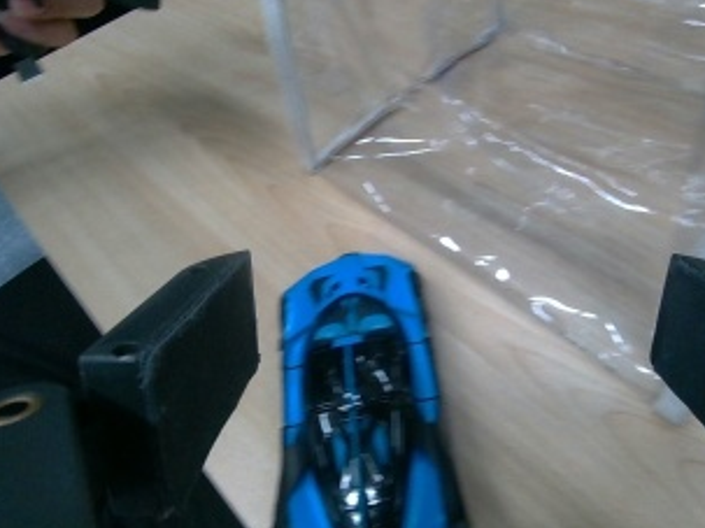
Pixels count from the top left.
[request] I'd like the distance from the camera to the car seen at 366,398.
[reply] about 197 millimeters
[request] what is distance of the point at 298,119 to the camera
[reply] about 301 millimeters
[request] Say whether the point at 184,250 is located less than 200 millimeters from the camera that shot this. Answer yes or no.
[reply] no
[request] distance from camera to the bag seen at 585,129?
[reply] about 298 millimeters
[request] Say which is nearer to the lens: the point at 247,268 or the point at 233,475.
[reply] the point at 247,268
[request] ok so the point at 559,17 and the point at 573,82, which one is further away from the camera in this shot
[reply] the point at 559,17
